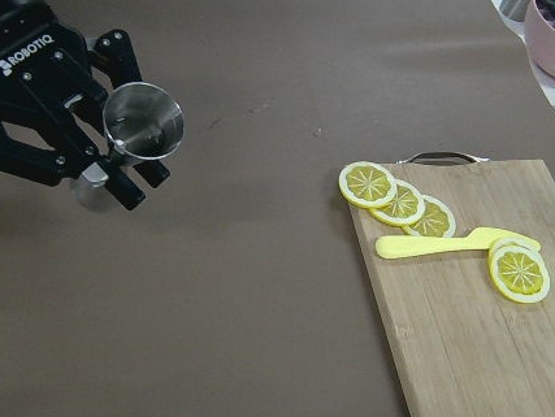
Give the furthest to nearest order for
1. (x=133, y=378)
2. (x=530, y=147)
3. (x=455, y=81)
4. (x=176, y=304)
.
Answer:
(x=455, y=81)
(x=530, y=147)
(x=176, y=304)
(x=133, y=378)

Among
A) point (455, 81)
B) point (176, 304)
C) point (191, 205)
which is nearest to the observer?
point (176, 304)

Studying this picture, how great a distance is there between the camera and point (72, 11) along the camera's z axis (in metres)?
0.699

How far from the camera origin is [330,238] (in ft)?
1.899

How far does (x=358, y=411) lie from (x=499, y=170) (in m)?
0.315

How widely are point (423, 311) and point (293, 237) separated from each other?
0.446 ft

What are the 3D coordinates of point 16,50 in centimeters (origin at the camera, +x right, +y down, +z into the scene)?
(-15.9, -9.6, 36.4)

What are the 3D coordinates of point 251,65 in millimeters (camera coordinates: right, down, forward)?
(-30, -168, 701)

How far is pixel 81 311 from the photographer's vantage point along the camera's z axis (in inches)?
19.38

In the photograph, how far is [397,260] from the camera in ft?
1.831

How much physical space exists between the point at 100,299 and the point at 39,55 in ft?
0.706

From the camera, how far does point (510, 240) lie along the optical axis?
58.1 cm

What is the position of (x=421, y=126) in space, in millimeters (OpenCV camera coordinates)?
(167, -95, 693)

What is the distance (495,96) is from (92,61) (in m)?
0.530

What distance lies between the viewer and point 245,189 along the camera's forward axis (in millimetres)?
594

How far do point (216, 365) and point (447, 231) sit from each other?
256mm

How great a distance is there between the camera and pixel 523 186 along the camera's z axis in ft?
2.107

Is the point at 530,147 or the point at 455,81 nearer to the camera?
the point at 530,147

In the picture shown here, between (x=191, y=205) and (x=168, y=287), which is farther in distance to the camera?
(x=191, y=205)

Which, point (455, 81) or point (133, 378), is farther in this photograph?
point (455, 81)

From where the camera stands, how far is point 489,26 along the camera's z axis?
0.837 m

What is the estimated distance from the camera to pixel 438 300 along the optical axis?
541mm

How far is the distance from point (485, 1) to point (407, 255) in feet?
1.656
